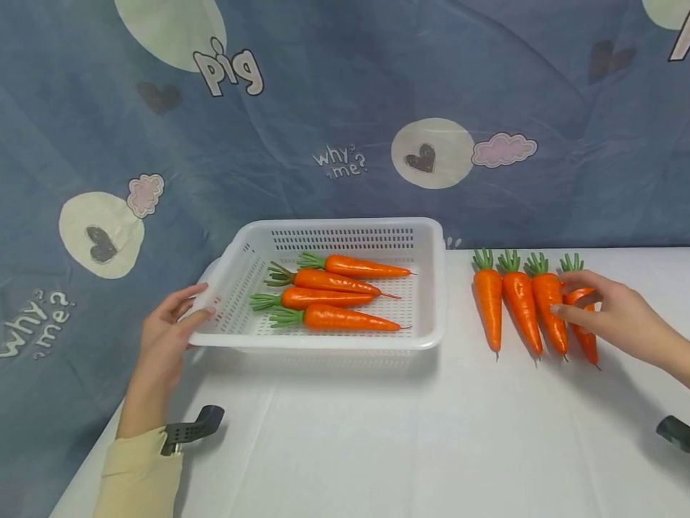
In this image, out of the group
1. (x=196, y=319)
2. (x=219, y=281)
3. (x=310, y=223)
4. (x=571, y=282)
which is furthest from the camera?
(x=310, y=223)

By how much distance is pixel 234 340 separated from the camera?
500mm

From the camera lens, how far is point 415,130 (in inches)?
19.16

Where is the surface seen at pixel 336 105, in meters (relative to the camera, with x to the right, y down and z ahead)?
(-0.011, -0.239, 0.491)

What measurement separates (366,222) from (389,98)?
22.4cm

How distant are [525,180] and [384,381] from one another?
0.403 meters

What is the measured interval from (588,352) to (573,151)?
32.2 centimetres

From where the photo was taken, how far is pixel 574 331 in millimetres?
459

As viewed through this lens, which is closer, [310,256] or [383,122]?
[383,122]

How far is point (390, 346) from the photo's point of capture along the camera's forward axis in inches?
18.35

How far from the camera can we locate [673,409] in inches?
14.90

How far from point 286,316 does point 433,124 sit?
1.265 ft

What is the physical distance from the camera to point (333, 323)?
52.7 centimetres

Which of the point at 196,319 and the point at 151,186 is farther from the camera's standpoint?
the point at 151,186

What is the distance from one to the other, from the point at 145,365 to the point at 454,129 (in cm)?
50.6

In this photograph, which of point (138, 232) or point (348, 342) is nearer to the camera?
point (348, 342)

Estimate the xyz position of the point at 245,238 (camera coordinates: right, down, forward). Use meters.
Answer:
(-0.163, -0.037, 0.605)

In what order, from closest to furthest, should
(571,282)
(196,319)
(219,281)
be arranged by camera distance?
(571,282), (196,319), (219,281)

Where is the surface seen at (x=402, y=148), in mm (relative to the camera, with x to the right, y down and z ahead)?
(88, -186, 518)

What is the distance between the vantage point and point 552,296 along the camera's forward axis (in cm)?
48.4

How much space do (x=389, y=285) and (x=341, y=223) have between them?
14.9 cm

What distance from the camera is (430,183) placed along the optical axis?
0.552m

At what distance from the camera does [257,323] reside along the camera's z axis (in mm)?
588
